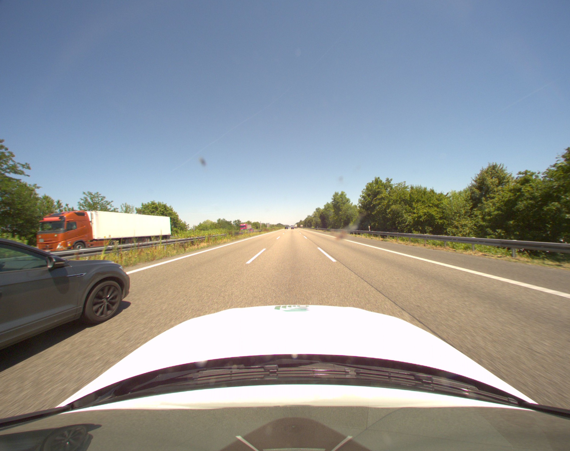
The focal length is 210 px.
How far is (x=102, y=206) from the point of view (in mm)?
37141

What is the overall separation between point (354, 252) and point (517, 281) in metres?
6.78

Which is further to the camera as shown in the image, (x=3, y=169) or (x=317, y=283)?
(x=3, y=169)

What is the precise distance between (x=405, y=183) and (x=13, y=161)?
173 ft

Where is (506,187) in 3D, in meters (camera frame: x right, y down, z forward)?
(17.35, -2.89, 17.02)

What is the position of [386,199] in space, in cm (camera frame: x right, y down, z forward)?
(1160, -286, 2530)

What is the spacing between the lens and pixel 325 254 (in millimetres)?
11312

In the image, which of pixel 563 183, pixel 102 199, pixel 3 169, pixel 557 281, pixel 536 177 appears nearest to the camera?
pixel 557 281

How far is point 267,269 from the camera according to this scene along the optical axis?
24.9 ft

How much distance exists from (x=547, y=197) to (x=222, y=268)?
1796 cm

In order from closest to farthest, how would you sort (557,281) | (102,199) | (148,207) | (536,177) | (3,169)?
(557,281) < (536,177) < (3,169) < (102,199) < (148,207)

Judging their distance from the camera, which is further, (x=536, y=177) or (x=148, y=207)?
(x=148, y=207)

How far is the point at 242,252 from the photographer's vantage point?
13268mm

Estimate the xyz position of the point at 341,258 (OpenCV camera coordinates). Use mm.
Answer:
(2372, 1538, 9699)

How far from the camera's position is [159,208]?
53.6 meters

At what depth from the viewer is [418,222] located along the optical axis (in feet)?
74.2

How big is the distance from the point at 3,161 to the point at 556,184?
48.9 metres

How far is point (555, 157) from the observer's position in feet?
33.2

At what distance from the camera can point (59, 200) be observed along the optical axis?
39006 millimetres

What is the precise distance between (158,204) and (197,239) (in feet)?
146

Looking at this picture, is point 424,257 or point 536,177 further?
point 536,177

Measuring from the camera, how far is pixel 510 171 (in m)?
20.8

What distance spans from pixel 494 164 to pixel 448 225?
7.67 metres
